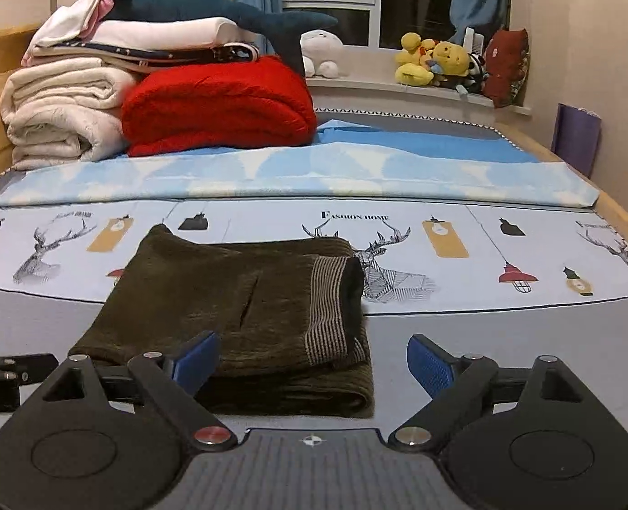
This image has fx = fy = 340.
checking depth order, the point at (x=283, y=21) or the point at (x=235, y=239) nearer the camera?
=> The nearer one is the point at (x=235, y=239).
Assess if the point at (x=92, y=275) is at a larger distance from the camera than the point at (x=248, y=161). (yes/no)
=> no
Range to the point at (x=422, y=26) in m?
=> Looks like 1.745 metres.
